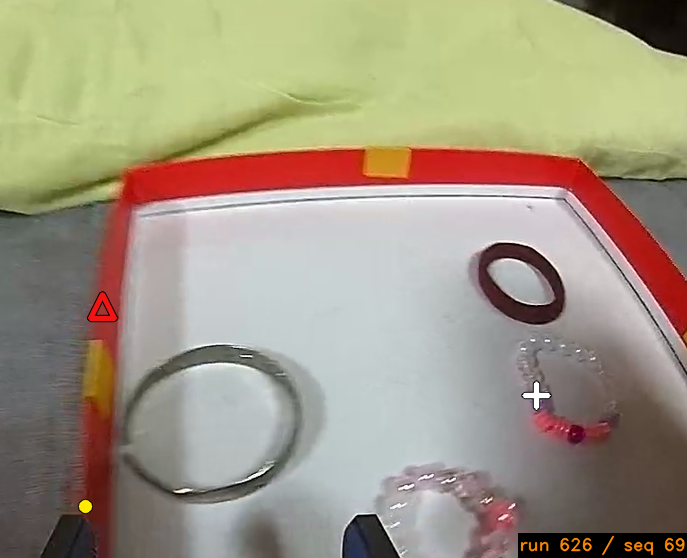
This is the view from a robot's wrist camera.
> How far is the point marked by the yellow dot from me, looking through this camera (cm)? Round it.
13 cm
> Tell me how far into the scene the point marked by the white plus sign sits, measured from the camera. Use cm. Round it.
21 cm
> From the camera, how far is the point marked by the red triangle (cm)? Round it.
20 cm
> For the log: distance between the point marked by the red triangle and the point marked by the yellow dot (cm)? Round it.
8 cm
